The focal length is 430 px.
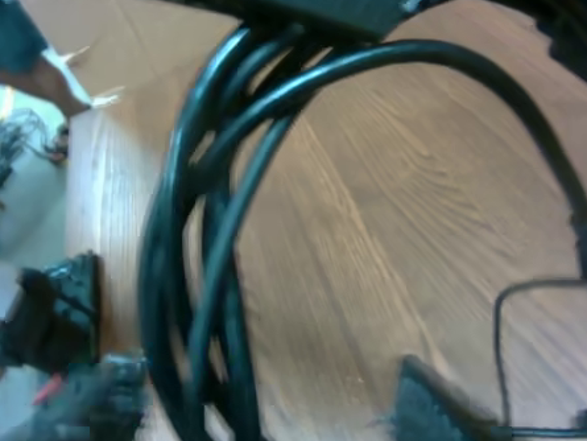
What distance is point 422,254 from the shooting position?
49.9cm

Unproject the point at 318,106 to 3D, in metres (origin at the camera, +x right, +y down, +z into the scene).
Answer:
(0.040, -0.186, 0.698)

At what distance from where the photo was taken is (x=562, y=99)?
58.5 centimetres

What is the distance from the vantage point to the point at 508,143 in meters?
0.563

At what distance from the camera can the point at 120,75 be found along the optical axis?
848mm

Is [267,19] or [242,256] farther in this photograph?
[242,256]

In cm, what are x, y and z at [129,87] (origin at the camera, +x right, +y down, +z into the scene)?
(-34.0, -27.6, 87.3)

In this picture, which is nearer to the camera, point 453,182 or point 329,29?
point 329,29

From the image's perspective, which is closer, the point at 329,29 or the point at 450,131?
the point at 329,29

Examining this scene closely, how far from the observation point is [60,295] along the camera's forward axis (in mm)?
492

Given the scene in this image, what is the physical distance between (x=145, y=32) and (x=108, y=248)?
0.441 m

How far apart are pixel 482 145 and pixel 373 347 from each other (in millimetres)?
308

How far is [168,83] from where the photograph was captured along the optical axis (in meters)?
0.850

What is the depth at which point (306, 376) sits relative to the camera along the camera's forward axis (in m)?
0.448

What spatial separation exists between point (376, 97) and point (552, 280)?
36.9 cm

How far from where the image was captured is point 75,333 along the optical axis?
1.590 feet

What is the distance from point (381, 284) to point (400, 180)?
154 millimetres

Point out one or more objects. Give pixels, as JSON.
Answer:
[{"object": "looped cords", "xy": [209, 247]}]
